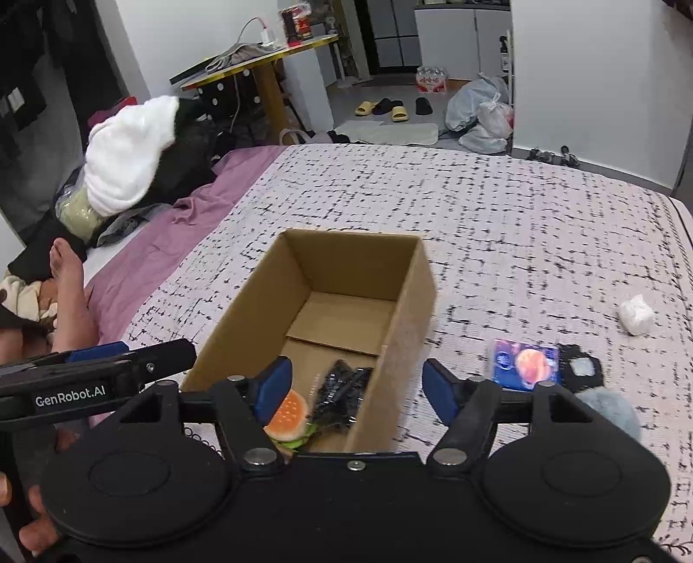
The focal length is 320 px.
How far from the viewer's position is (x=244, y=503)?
0.04 meters

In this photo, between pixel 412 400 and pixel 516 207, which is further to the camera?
pixel 516 207

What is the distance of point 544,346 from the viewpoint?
0.987 feet

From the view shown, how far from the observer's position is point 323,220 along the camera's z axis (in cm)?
51.7

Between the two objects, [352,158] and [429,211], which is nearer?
[429,211]

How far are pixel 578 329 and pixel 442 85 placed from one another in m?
2.49

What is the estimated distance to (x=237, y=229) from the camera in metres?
0.55

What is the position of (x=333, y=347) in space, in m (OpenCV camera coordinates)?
(-0.024, 0.065, 0.335)

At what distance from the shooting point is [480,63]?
1982 mm

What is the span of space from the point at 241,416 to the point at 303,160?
0.71 metres

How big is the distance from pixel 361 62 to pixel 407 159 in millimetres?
2962

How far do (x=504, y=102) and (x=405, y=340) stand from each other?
5.293 ft

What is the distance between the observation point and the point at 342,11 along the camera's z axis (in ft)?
7.70

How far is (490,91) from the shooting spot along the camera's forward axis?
133.2 cm

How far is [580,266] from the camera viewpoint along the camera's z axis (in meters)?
0.35

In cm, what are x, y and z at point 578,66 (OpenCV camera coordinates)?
(93.3, -92.2, 87.3)

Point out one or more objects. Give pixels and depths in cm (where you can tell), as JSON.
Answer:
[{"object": "crinkled black packet", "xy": [342, 392], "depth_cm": 25.0}, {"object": "crumpled white wad", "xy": [636, 314]}, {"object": "bed", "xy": [520, 225], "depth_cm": 41.8}, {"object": "flat glossy card pack", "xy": [526, 364], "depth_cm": 26.8}]

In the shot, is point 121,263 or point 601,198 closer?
point 601,198
